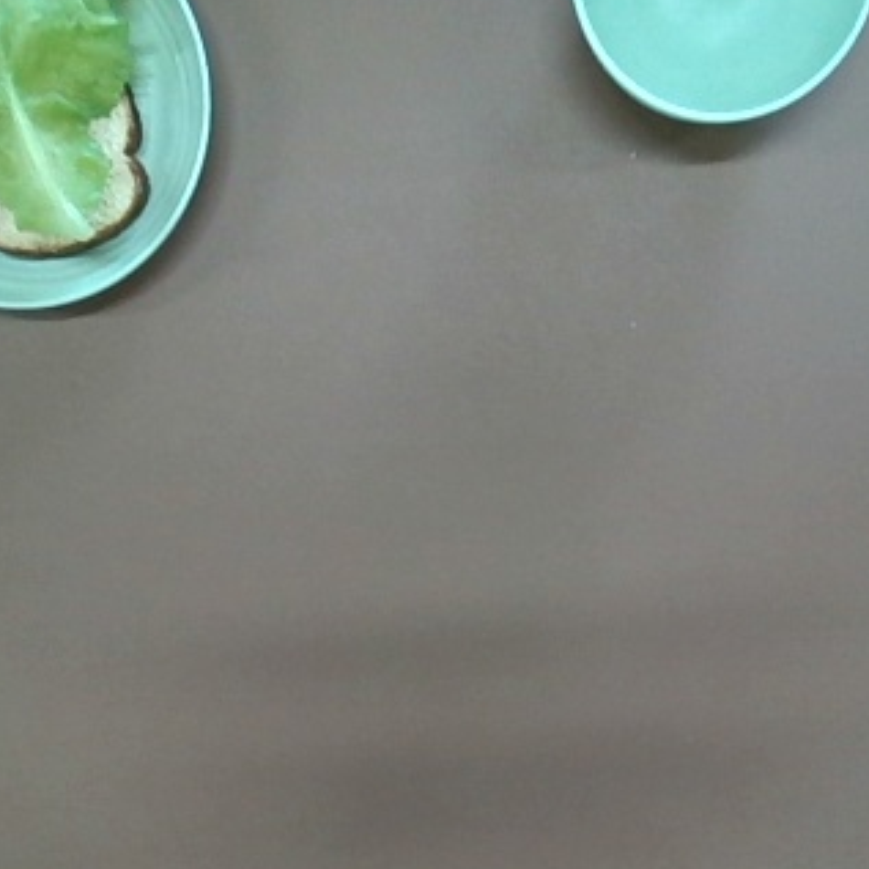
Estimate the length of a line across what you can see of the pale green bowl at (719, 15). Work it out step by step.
Physical size ≈ 12.7 cm
Edges: (579, 17), (864, 17)
Size in the image = 864 - 579 = 285 px
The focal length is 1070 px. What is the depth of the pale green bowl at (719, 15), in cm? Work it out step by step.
Distance = focal length × physical size / size in the image = 1070 × 12.7 / 285 = 47.7 cm
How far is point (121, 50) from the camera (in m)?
0.507
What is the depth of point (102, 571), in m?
0.574
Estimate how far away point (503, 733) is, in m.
0.580
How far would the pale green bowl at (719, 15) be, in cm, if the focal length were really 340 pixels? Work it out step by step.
Distance = focal length × physical size / size in the image = 340 × 12.7 / 285 = 15.2 cm
